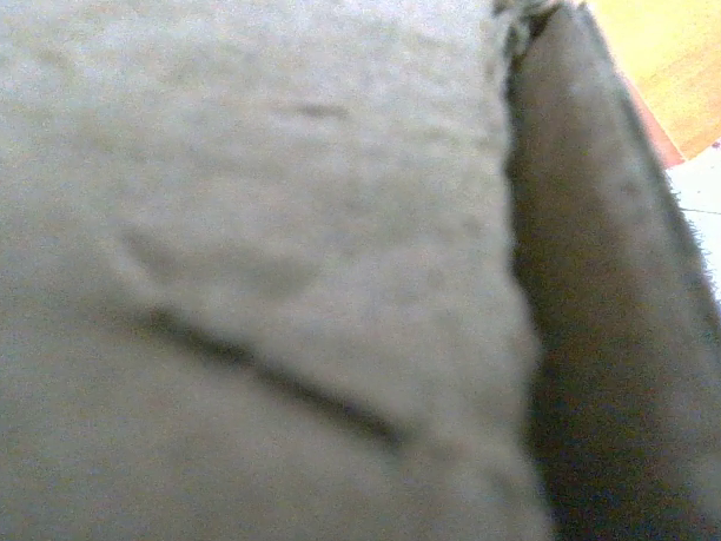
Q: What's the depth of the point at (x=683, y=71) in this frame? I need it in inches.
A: About 6.6 inches from the camera.
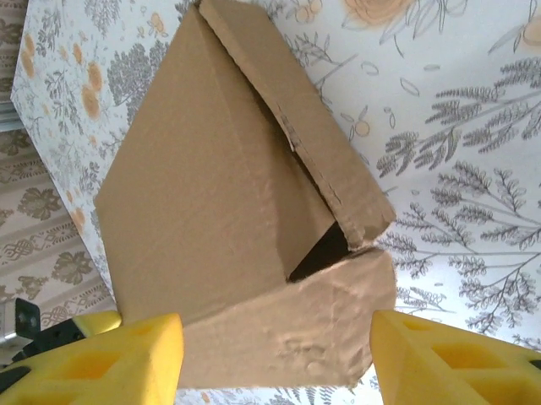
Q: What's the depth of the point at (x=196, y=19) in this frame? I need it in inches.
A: About 6.5 inches from the camera.
